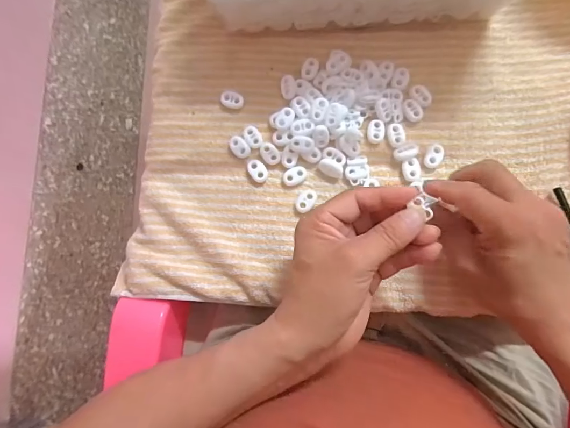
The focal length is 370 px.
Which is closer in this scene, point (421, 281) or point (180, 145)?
point (421, 281)

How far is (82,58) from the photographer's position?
3.068 feet

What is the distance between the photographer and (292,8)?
1.039ft

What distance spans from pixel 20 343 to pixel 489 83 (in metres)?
0.98

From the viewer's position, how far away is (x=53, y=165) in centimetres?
88.5

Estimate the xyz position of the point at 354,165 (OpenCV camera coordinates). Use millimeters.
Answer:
(63, -43, 335)

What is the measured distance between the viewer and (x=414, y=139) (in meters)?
0.34

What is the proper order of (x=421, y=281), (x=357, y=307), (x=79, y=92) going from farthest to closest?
1. (x=79, y=92)
2. (x=421, y=281)
3. (x=357, y=307)

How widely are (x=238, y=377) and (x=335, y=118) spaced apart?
223 millimetres

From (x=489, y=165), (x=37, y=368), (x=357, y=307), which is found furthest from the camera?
(x=37, y=368)

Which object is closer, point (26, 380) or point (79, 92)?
point (26, 380)

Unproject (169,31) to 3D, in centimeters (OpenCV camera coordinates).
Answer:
(-11.4, -18.0, 36.6)

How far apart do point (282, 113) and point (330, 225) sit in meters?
0.13

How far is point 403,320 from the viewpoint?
0.37 metres

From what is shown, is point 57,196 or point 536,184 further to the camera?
point 57,196

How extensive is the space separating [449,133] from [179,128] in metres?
0.25

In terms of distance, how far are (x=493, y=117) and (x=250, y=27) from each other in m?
0.24

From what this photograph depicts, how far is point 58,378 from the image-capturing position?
0.81 meters

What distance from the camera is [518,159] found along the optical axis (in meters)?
0.33

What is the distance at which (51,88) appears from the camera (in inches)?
36.63

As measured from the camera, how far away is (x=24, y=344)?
809 mm

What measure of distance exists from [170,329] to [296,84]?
0.875 feet

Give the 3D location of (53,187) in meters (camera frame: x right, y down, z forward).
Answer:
(-0.544, -0.063, 0.870)
